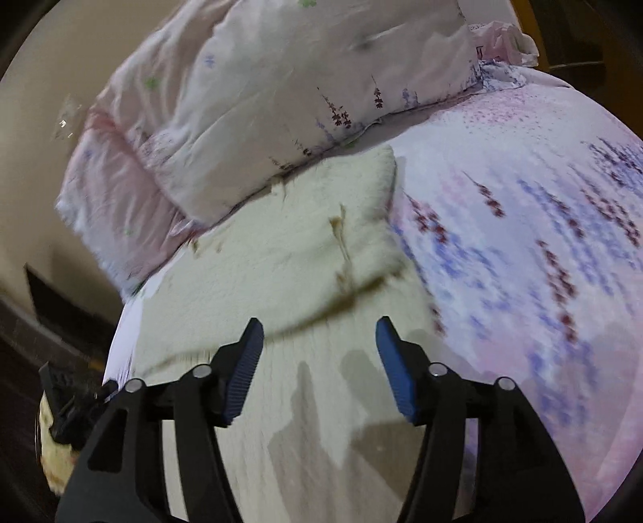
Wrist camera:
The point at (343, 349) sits 15cm from the camera.
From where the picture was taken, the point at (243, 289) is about 25cm away.
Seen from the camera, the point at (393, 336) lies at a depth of 10cm.
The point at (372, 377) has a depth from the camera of 13cm.
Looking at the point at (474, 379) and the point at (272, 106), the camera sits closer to the point at (474, 379).
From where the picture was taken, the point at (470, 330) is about 12cm away.
